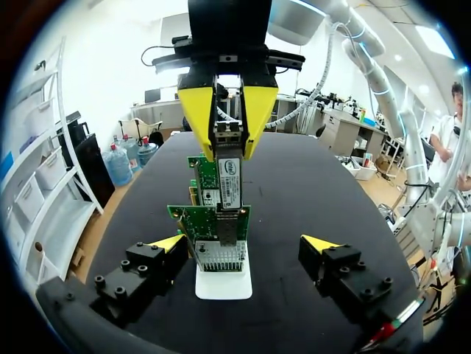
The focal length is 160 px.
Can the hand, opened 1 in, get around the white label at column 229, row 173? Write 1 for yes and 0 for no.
1
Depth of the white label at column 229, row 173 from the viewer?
Somewhere near 9.9 cm.
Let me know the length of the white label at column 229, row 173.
Approximately 3.4 cm.
